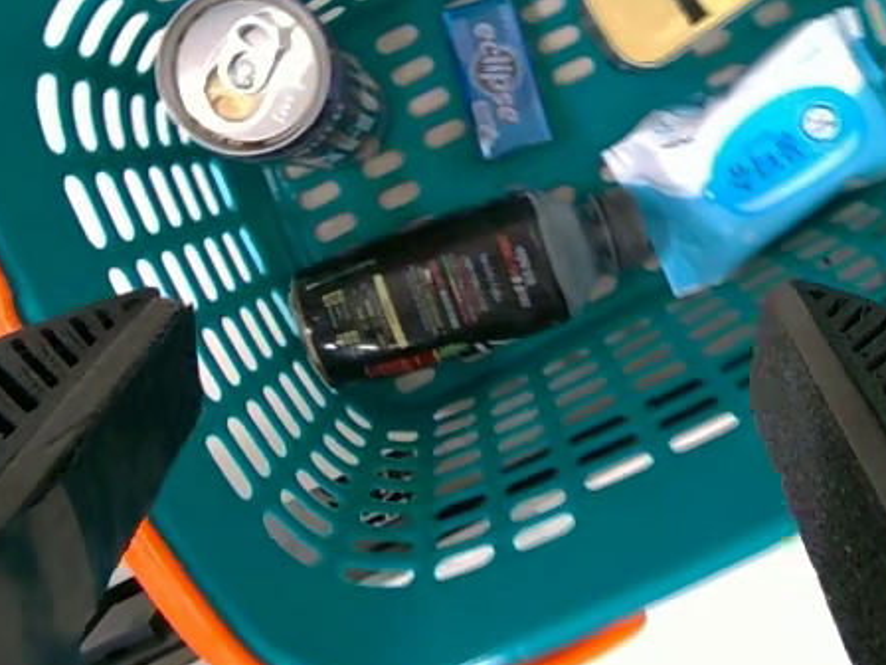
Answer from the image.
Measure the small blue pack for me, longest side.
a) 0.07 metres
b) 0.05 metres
a
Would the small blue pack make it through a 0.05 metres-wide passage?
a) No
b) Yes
b
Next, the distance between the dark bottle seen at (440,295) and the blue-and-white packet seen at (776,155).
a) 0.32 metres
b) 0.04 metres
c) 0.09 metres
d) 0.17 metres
d
